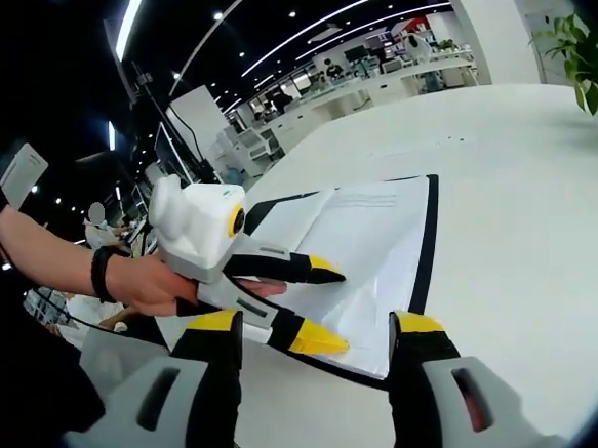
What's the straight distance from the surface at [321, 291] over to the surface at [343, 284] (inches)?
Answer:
1in
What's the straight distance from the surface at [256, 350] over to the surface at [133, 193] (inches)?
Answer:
69in
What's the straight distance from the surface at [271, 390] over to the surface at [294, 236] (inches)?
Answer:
10in
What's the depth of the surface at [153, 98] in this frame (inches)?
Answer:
22in
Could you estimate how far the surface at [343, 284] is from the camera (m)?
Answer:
0.24m
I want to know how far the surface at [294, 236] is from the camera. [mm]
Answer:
377mm
